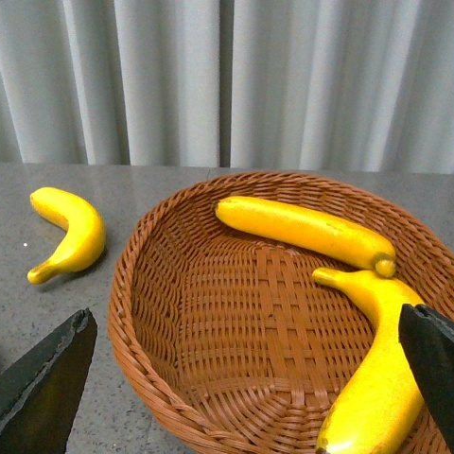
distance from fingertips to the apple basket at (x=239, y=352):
192 millimeters.
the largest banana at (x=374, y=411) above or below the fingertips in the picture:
Below.
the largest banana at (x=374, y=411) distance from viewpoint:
193 millimeters.
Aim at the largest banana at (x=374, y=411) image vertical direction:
Down.
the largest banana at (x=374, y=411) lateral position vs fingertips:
Right 79 millimeters.
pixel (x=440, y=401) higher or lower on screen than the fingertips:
Lower.
